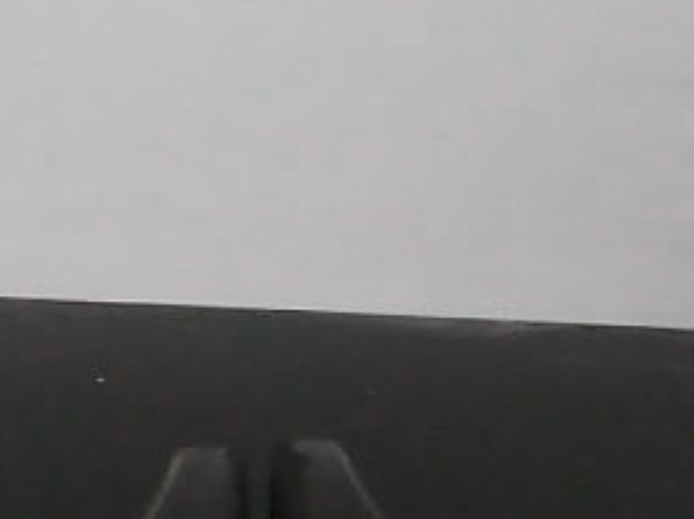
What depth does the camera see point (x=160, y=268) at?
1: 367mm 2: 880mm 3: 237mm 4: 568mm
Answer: 2
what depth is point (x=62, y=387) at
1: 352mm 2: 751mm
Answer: 2
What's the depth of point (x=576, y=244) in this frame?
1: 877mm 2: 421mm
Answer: 1
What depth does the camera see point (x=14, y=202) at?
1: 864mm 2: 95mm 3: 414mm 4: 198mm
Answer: 1
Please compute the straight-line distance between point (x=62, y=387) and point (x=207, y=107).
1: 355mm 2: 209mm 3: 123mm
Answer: 2
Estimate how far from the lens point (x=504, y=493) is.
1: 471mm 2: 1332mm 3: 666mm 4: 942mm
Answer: 3
